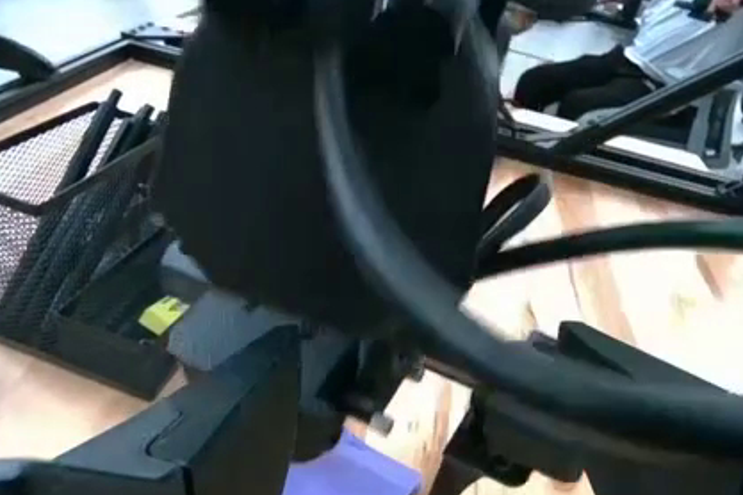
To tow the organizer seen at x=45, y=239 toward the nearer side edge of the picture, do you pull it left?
yes
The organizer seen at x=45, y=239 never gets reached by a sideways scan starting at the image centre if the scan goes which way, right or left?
right
